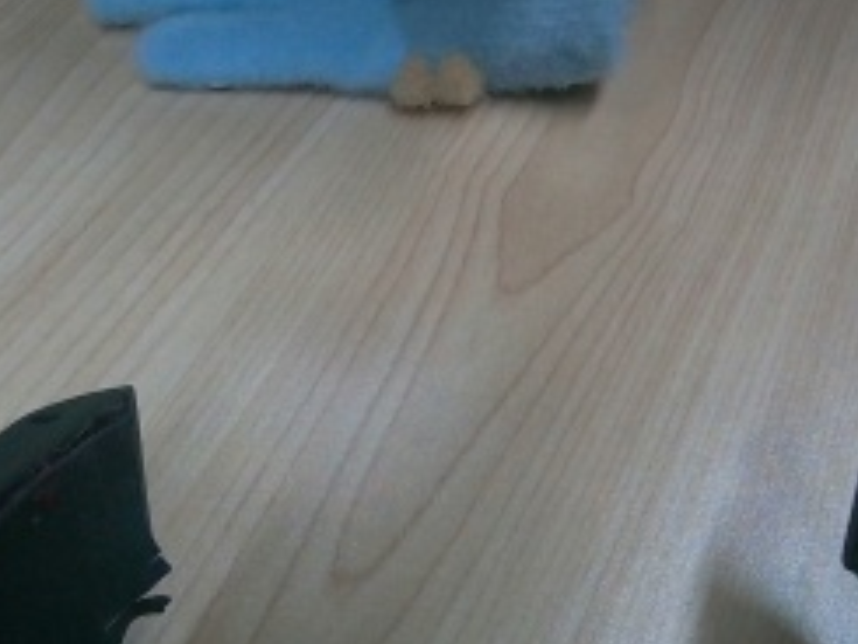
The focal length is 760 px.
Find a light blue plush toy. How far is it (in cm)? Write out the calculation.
Position in the image: (429, 40)
Endpoints: (138, 43), (621, 43)
Apparent size = 621 - 138 = 483 px
True size ≈ 10.4 cm
Depth = focal length · true size / apparent size = 760 · 10.4 / 483 = 16.4 cm
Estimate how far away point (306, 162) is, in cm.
15.4
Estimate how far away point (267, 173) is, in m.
0.153
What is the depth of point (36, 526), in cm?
6.2
